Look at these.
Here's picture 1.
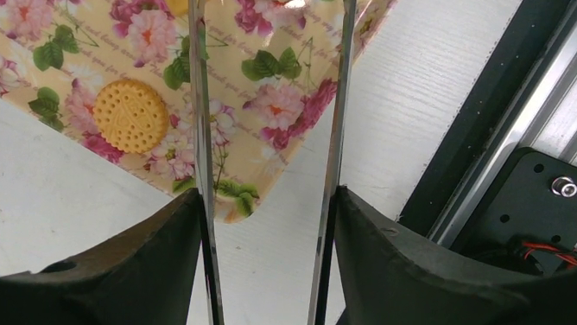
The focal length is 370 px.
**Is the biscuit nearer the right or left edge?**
Left

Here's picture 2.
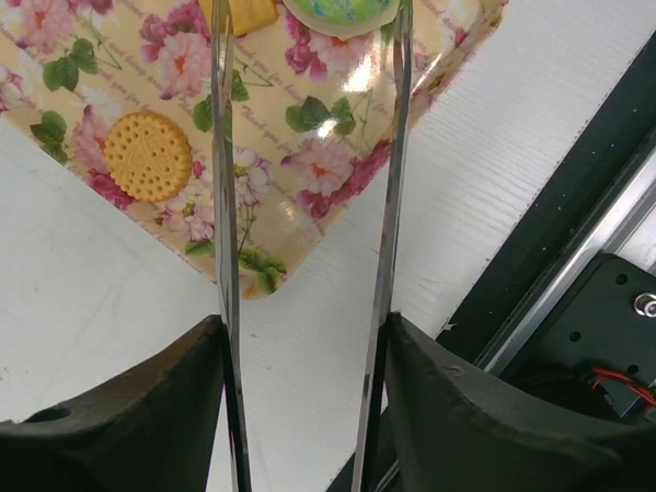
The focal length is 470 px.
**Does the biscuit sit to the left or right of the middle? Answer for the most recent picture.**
Left

